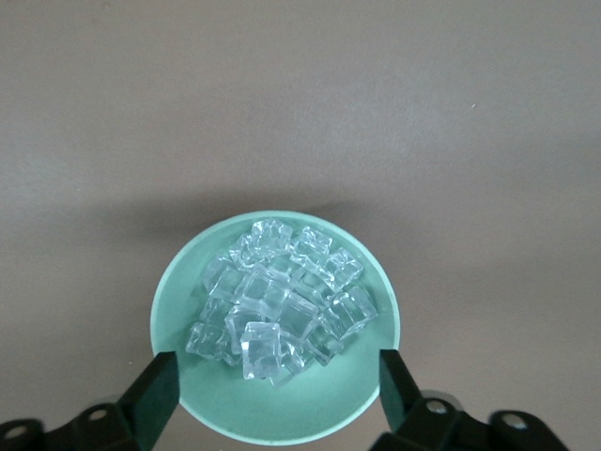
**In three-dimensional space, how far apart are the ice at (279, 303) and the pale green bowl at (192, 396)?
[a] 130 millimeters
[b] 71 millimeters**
b

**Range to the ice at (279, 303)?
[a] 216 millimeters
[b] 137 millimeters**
a

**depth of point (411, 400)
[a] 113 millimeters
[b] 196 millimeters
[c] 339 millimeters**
a

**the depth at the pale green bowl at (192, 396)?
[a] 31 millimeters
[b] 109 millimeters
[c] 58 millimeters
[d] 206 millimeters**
d

